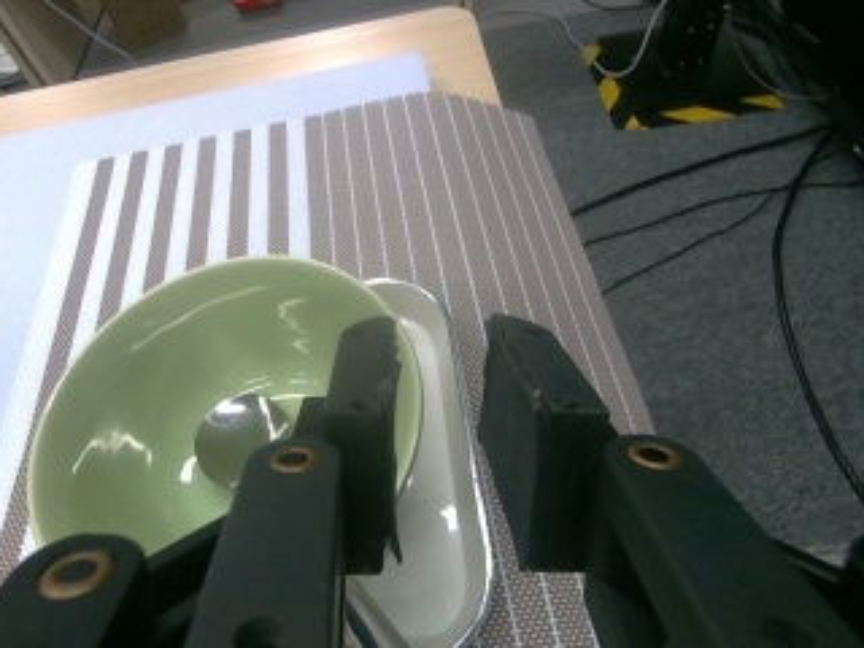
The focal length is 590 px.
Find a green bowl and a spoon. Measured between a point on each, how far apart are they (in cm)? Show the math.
Green bowl: pixel (230, 330), depth ≈ 22.7 cm
Spoon: pixel (244, 425), depth ≈ 21.6 cm
Difference across the image ≈ 3.6 cm
Depth difference = 22.7 - 21.6 = 1.1 cm
Total distance = √(difference across the image² + depth difference²) = √(3.6² + 1.1²) = 3.8 cm
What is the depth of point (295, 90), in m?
0.38
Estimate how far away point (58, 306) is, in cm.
30.8
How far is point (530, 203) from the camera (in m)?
0.33
